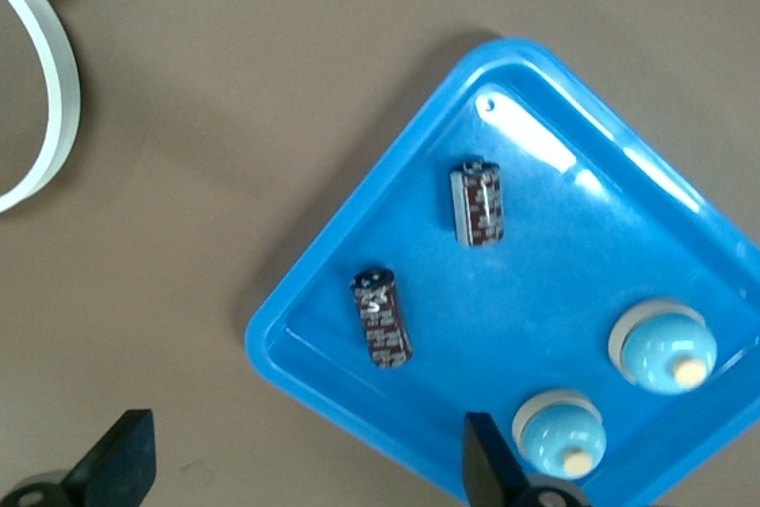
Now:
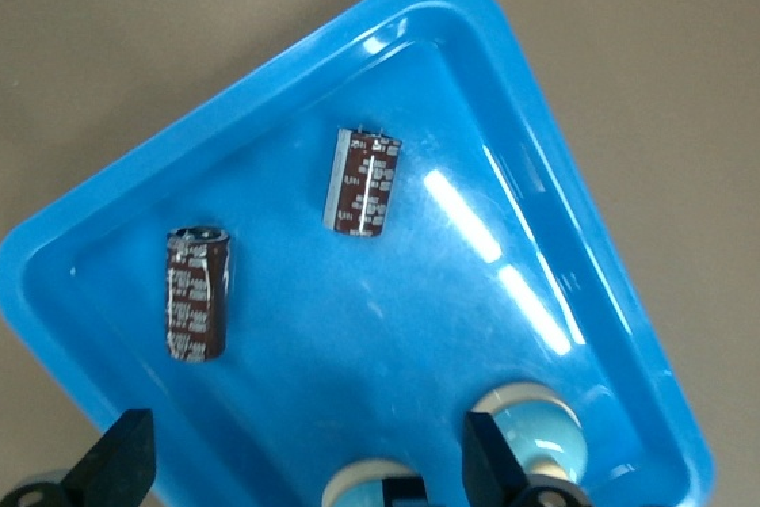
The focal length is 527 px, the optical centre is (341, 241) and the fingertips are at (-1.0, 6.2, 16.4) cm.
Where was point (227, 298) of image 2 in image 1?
[402, 313]
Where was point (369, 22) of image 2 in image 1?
[452, 97]
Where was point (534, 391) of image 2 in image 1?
[656, 306]
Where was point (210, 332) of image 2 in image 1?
[402, 342]
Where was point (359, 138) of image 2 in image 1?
[469, 177]
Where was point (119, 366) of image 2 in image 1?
[343, 384]
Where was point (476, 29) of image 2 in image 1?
[531, 67]
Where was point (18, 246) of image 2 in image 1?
[257, 328]
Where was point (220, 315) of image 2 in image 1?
[403, 327]
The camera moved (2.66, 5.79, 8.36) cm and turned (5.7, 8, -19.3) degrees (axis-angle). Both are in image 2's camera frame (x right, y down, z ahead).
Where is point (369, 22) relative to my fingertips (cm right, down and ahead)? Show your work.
Match in image 1: (452, 97)
Lens distortion: small
With the camera's turn undone = (452, 97) rotated by (-5.7, -8, 19.3) degrees = (408, 184)
Parallax in y = 184 - 22 = 162 px
Pixels from centre = 184 - 241 = -57 px
Depth = (focal length * move down - pixels from centre * move ahead) / parallax = (527 * 5.79 - (-57) * 8.36) / 162 = (3051.33 - (-476.52)) / 162 = 3527.85 / 162 = 21.8 cm
Right of the camera = (x - centre x) * depth / focal length = (369 - 341) * 21.8 / 527 = 1.2 cm
Down from the camera = (y - centre y) * depth / focal length = (22 - 241) * 21.8 / 527 = -9.1 cm
From the fingertips = (right, down, depth) - fingertips = (1.2, -9.1, 21.8) - (-1.0, 6.2, 16.4) = (2.2, -15.3, 5.4) cm
Between the fingers? no
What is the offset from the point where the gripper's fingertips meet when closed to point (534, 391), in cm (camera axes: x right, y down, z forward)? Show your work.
Match in image 1: (656, 306)
Lens distortion: small
With the camera's turn undone = (656, 306) rotated by (-5.7, -8, 19.3) degrees = (526, 438)
Parallax in y = 438 - 391 = 47 px
Pixels from centre = 438 - 241 = 197 px
Depth = (focal length * move down - pixels from centre * move ahead) / parallax = (527 * 5.79 - 197 * 8.36) / 47 = (3051.33 - 1646.92) / 47 = 1404.41 / 47 = 29.9 cm
Right of the camera = (x - centre x) * depth / focal length = (534 - 341) * 29.9 / 527 = 11.0 cm
Down from the camera = (y - centre y) * depth / focal length = (391 - 241) * 29.9 / 527 = 8.5 cm
From the fingertips = (right, down, depth) - fingertips = (11.0, 8.5, 29.9) - (-1.0, 6.2, 16.4) = (12.0, 2.3, 13.5) cm
Between the fingers? no
